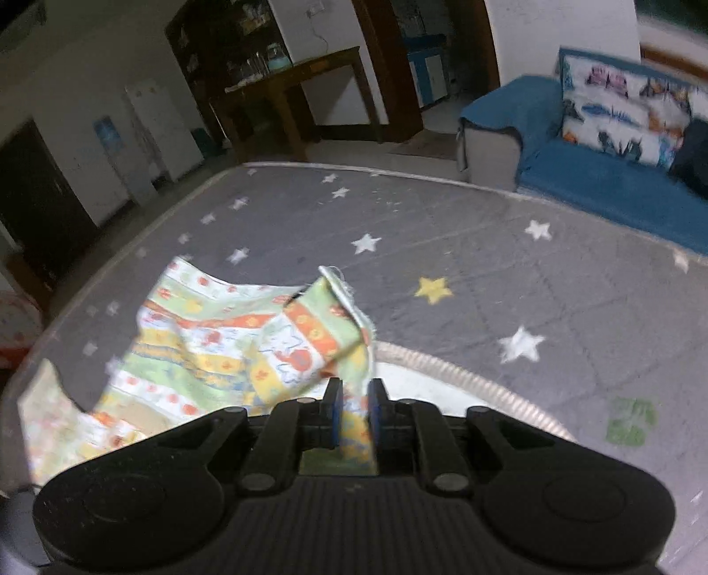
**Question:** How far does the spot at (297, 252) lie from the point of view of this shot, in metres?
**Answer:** Estimated at 0.303 metres.

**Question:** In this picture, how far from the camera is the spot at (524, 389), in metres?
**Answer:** About 0.161 metres.

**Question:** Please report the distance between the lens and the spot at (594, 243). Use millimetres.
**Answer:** Depth: 210 millimetres.

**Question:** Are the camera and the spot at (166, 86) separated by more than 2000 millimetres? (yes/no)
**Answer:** yes

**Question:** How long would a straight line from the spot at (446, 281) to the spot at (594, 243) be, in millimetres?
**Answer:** Roughly 134 millimetres in a straight line.

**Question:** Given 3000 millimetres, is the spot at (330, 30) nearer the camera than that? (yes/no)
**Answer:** yes

